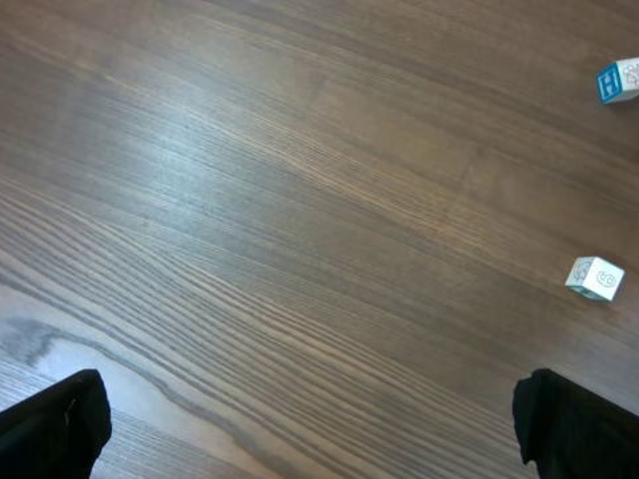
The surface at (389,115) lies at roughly 42.6 cm from the camera.
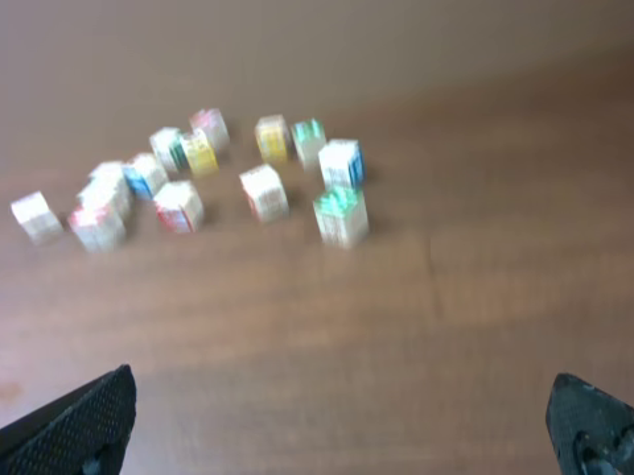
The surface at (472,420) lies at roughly 21.3 cm from the camera.
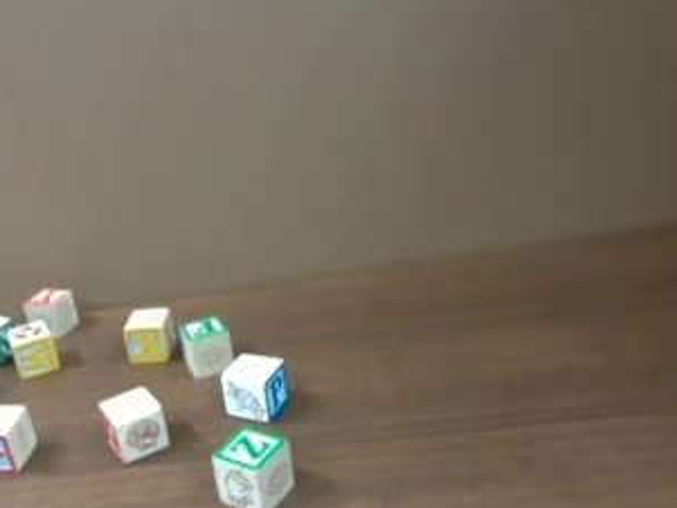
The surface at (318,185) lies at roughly 61.1 cm from the camera.
